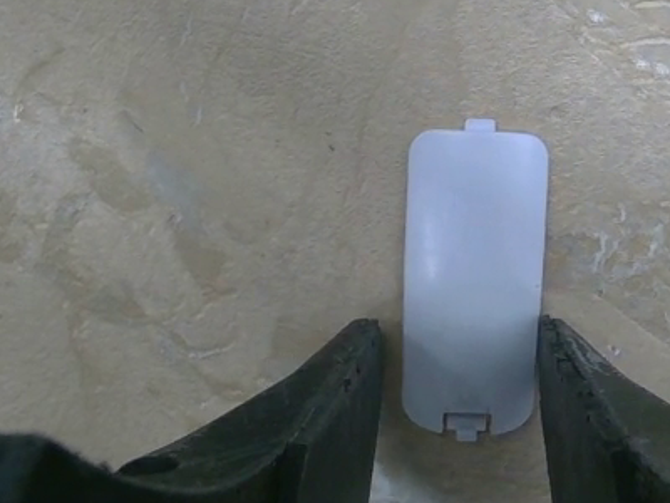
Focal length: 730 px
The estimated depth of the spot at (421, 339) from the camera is 15 cm.
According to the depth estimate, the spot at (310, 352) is 16 cm from the camera.
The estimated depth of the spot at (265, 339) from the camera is 16 cm.
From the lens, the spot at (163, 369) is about 17 cm away.
